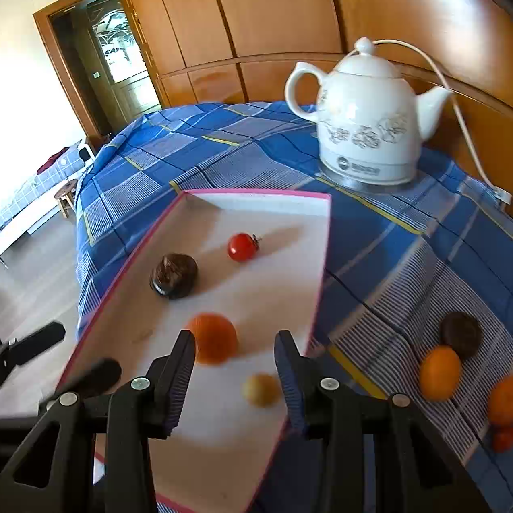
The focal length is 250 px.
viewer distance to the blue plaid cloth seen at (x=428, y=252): 19.0 cm
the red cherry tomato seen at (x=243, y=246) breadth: 3.0 cm
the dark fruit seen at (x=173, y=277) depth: 22.1 cm
